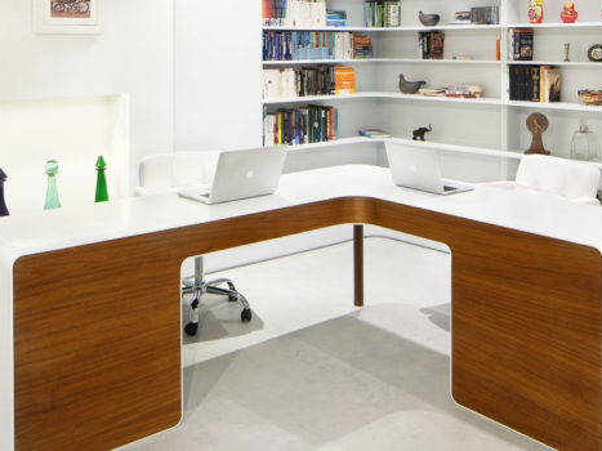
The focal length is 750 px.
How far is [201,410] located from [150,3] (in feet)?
8.59

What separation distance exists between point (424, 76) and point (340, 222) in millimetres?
3154

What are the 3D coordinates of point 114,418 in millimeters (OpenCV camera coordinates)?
(-700, 722, 2783)

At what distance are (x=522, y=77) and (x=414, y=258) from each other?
4.92ft

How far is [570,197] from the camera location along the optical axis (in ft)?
13.0

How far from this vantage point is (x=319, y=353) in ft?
12.2

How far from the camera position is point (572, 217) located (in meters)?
2.95

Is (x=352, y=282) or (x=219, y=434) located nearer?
(x=219, y=434)

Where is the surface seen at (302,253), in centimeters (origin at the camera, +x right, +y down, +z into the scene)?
(1, 21, 572)

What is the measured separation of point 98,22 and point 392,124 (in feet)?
9.74

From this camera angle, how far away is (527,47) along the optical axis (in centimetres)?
526

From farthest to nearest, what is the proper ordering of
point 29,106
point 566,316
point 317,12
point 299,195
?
point 317,12 > point 29,106 > point 299,195 > point 566,316

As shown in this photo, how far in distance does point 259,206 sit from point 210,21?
2187 mm

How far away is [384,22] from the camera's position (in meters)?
6.13

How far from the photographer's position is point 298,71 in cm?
576

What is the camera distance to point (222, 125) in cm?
508

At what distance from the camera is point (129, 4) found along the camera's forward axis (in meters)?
4.46

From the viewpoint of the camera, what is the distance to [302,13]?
5.63 meters

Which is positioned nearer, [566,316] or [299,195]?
[566,316]

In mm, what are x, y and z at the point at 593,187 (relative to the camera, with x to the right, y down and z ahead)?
(1518, -197, 3883)

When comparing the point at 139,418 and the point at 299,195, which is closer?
the point at 139,418

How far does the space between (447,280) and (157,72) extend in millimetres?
2316

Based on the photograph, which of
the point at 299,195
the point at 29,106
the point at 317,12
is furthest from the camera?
the point at 317,12
